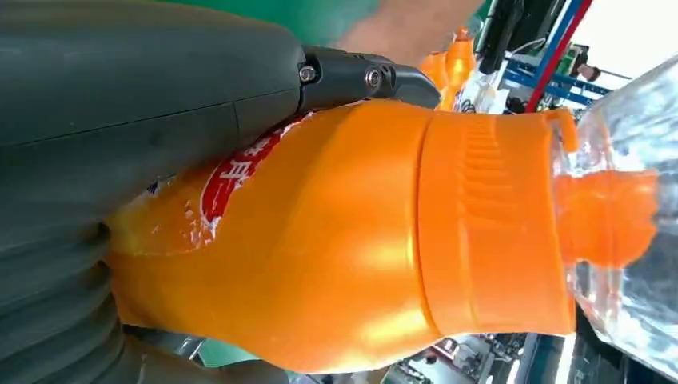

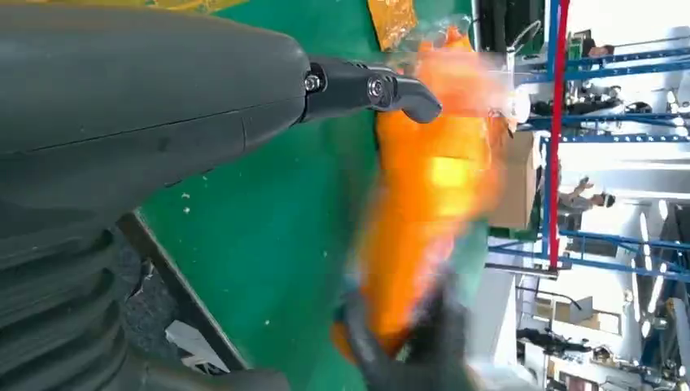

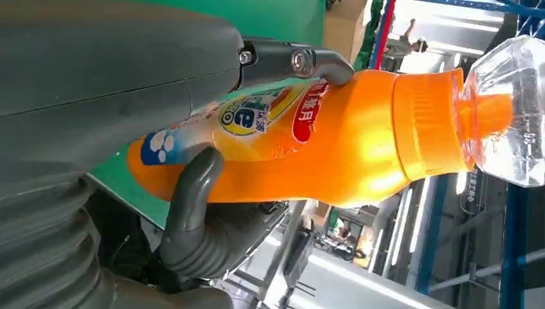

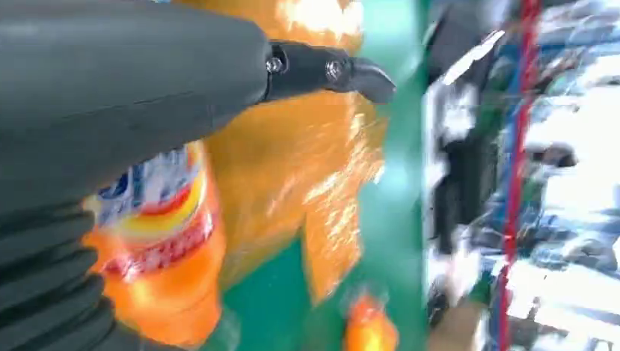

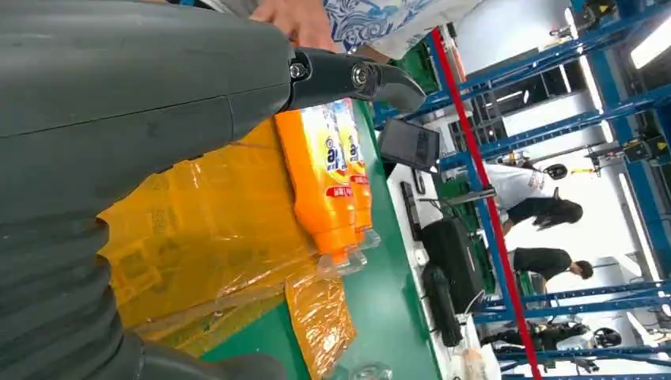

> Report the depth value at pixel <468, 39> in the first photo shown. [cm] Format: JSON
{"value_cm": 51.6}
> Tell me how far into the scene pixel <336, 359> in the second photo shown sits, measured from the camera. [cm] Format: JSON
{"value_cm": 40.4}
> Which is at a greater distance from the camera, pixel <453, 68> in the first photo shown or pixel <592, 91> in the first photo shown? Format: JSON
{"value": "pixel <592, 91> in the first photo shown"}
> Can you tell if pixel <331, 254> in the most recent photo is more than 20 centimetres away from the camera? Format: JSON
{"value": true}
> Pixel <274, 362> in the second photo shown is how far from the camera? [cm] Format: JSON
{"value_cm": 30.7}
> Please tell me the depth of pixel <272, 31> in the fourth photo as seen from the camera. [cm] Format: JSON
{"value_cm": 28.3}
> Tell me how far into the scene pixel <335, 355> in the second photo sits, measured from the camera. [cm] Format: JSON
{"value_cm": 40.1}
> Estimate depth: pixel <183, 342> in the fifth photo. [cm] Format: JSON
{"value_cm": 25.0}
